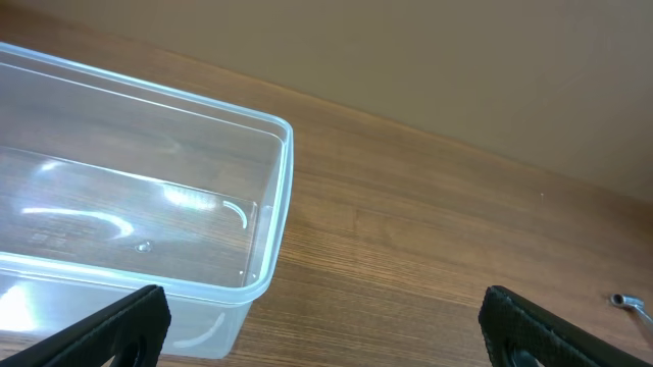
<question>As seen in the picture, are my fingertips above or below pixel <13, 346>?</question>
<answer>above</answer>
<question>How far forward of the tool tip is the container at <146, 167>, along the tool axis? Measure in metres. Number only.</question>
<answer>0.244</answer>
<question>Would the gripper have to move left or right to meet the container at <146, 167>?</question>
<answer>left</answer>
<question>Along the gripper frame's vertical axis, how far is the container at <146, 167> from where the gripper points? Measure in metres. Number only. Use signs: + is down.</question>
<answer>0.063</answer>
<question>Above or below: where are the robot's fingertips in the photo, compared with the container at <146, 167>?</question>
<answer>below</answer>
